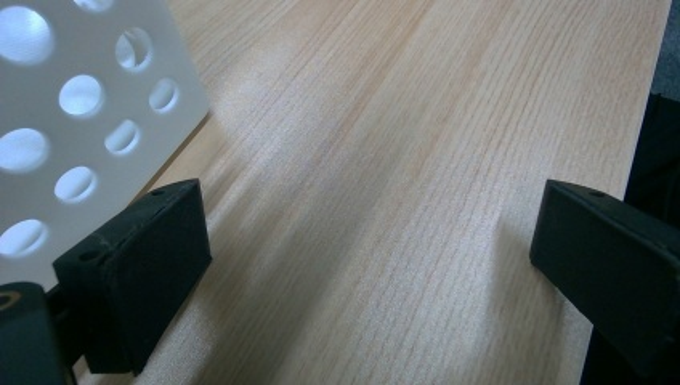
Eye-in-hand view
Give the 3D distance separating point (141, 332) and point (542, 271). ~9.2 cm
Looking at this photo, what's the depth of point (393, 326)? 8.9 cm, roughly.
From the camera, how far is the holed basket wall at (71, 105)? About 7.0 cm from the camera.
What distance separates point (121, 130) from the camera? It's about 8.4 cm away.
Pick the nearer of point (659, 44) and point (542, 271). point (542, 271)
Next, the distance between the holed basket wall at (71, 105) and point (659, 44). The distance is about 19.1 cm.
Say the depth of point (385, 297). That's 9.2 cm.
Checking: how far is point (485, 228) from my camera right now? Depth: 10.0 cm.
